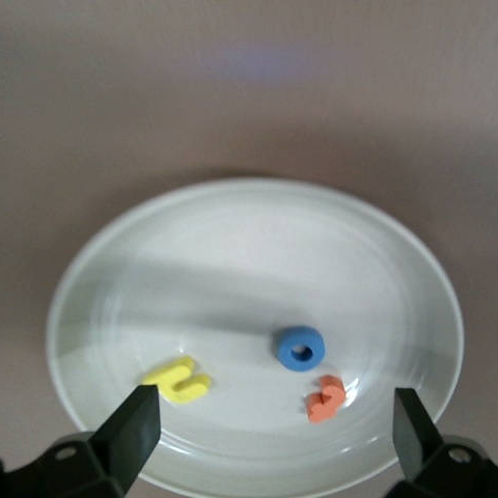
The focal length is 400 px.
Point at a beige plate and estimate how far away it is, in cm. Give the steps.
Position in the image: (252, 239)
Opposite edges: (46, 338), (464, 338)
Size in pixels = 464 − 46 = 418 px
True size ≈ 19.4 cm
Distance = focal length × true size ÷ size in pixels = 400 × 19.4 ÷ 418 = 18.6 cm
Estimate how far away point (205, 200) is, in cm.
16.9
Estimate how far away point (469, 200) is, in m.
0.19
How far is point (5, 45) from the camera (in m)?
0.15
